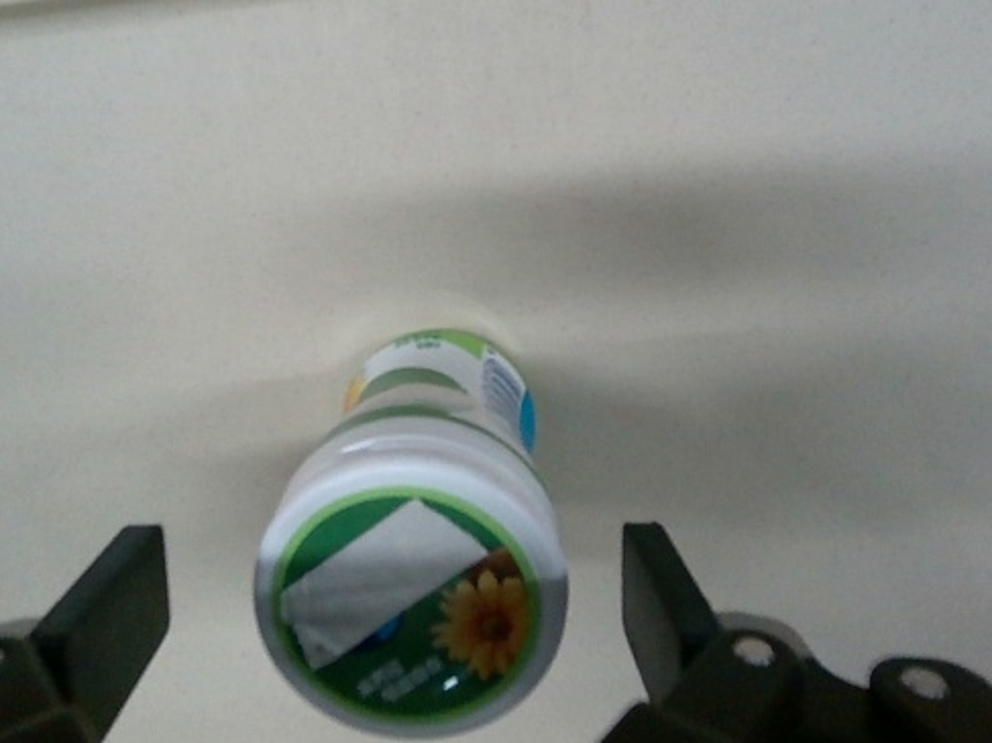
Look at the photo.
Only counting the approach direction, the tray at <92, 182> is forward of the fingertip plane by 65 mm.
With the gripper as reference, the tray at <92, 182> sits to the left.
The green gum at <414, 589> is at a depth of 121 mm.
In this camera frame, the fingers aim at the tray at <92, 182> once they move up.
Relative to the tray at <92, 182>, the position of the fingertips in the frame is lower.
